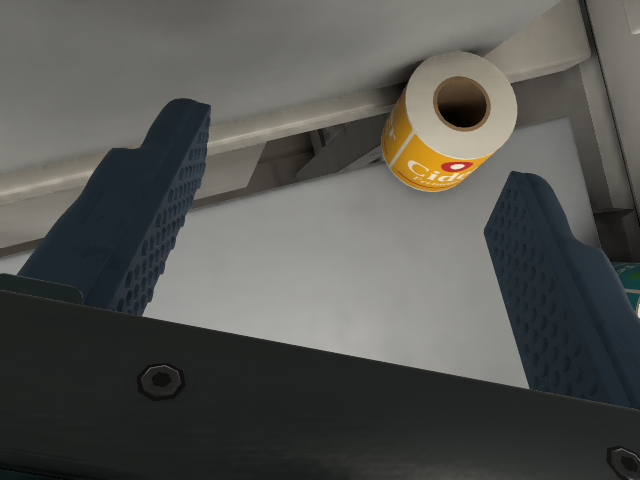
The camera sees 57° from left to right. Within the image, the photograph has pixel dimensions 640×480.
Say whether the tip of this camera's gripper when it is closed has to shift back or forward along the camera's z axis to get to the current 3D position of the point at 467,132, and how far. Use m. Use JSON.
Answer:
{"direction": "forward", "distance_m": 0.131}

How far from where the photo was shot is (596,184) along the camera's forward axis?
38.7 centimetres

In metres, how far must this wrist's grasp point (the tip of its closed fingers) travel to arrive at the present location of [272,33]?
0.071

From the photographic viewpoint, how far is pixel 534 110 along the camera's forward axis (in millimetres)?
433

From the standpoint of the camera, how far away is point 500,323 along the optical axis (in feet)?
1.129

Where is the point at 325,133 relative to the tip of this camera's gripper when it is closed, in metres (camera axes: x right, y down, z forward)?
(0.001, -0.185, 0.965)

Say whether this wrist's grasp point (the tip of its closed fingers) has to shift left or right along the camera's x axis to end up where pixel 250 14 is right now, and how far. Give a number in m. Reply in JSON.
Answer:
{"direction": "left", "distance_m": 0.029}

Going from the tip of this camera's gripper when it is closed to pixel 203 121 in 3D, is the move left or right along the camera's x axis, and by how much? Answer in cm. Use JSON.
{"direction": "left", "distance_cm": 3.6}

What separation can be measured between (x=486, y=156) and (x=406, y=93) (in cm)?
4.9

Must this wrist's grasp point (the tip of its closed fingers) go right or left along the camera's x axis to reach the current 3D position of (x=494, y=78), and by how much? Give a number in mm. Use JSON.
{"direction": "right", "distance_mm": 77}

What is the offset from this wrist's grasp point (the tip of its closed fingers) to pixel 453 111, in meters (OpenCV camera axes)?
(0.063, -0.052, 0.167)

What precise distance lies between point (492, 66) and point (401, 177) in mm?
74

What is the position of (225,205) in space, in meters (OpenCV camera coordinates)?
(-0.051, -0.019, 0.318)

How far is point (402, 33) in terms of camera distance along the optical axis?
23.5cm

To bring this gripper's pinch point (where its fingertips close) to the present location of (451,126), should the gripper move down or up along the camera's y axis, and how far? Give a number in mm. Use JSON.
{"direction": "up", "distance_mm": 37}

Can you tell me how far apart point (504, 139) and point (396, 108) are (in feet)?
0.185

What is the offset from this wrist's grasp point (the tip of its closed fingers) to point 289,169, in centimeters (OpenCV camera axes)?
(-7.2, -12.7, 105.9)

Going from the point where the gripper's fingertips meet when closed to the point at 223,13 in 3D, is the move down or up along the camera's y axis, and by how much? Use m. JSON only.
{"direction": "up", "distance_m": 0.046}

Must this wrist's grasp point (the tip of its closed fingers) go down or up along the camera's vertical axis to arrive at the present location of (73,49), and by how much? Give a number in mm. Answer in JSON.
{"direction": "up", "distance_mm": 35}

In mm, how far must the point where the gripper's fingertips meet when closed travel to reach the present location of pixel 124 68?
90
